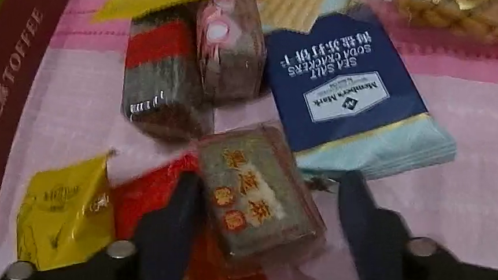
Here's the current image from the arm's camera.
Measure the width of the small grey-green cake packet @ <260, 194> from the image. Tell me briefly. -> 3 cm
